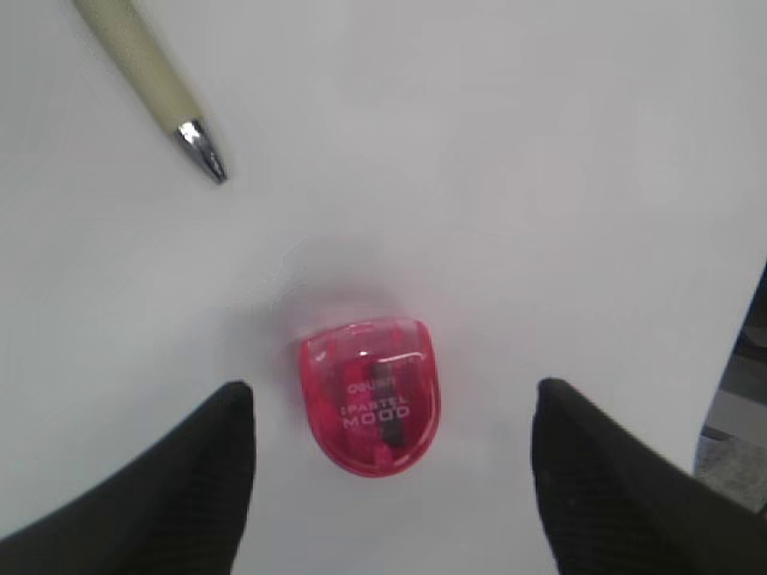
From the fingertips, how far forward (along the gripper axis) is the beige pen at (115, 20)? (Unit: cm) 5.0 centimeters
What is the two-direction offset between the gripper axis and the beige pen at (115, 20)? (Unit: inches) left 2.6 inches, up 3.0 inches
